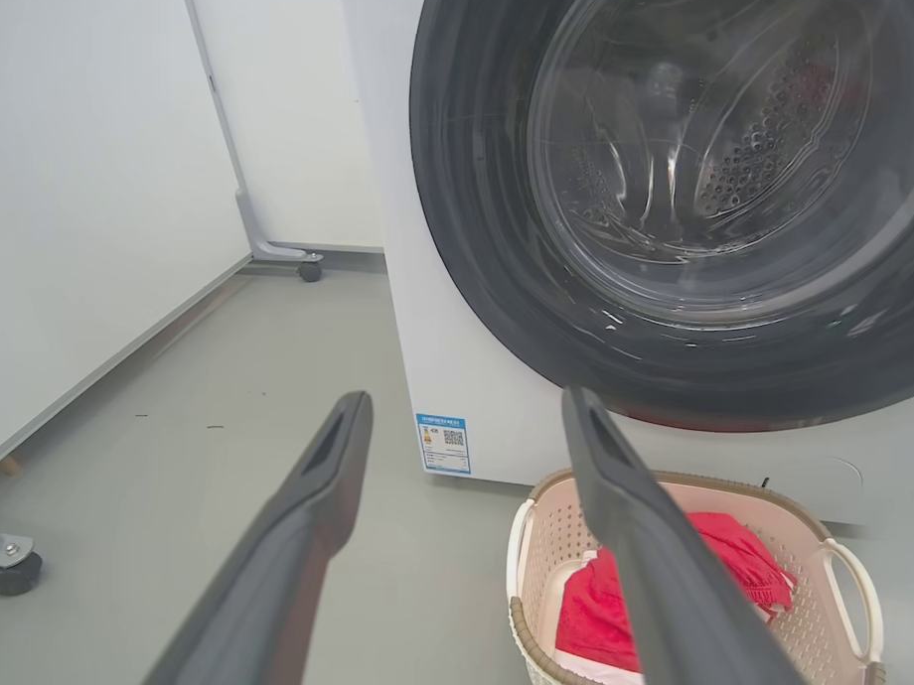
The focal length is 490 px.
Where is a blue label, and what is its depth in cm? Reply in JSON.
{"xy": [443, 443], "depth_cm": 66.9}
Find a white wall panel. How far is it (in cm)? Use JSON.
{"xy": [22, 218], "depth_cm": 68.0}
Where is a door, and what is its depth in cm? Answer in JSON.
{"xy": [480, 218], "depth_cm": 45.0}
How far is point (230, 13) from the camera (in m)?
0.920
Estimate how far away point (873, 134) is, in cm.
36.7
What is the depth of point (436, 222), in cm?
46.3
